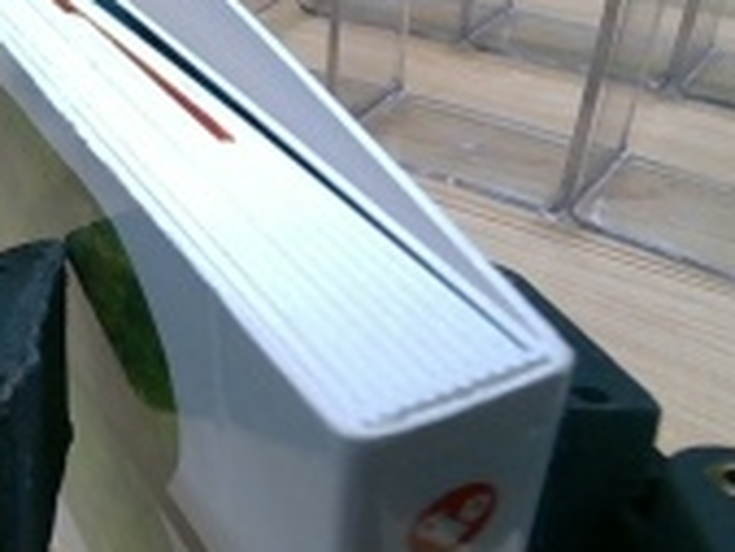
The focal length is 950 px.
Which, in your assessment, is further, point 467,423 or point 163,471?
point 163,471

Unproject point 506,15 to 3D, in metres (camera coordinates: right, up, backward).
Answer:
(0.054, 0.107, -0.410)

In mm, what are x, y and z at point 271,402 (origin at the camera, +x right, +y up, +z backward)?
(-7, -9, -67)

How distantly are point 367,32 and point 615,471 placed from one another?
25.1 centimetres

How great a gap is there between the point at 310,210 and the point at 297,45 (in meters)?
0.33

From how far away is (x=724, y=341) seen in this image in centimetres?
26.1

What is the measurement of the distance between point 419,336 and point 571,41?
1.152 ft

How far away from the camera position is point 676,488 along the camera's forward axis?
76 millimetres

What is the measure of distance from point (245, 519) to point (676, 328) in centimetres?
20.5

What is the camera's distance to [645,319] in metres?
0.27

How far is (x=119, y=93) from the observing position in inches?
3.64

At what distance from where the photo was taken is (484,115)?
350 mm

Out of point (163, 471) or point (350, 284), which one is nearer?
point (350, 284)

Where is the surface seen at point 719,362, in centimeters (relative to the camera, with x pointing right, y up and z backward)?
(8.3, -2.1, -25.4)

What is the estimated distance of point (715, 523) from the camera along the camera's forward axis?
0.236 feet

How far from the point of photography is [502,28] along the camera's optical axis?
0.40 m

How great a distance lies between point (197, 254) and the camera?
0.07 m

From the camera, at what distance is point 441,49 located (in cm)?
39.5

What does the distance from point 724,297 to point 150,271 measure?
224 mm
